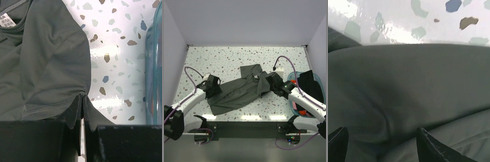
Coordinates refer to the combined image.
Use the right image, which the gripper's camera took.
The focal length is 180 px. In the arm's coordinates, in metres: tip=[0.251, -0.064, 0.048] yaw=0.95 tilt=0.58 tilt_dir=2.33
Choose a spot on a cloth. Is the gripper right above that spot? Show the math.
Cloth: at (393, 105)
Going straight down, the gripper lands at: (378, 116)
Error right in the image ≈ 0.015 m
Error up in the image ≈ 0.010 m
Image right, in the arm's axes = (cos(yaw), sin(yaw)) = (cos(0.95), sin(0.95)) = (0.582, 0.813)
Image up, in the arm's axes = (-sin(yaw), cos(yaw)) = (-0.813, 0.582)
Move = error right × image right + error up × image up = 0.015 × (0.582, 0.813) + 0.010 × (-0.813, 0.582) = (0.001, 0.018) m
Goal = tip + move = (0.251, -0.064) + (0.001, 0.018) = (0.252, -0.046) m
Distance to move = √(0.001² + 0.018²) = 0.018 m
Lined up (within 0.02 m)? 0.018 < 0.02, so yes
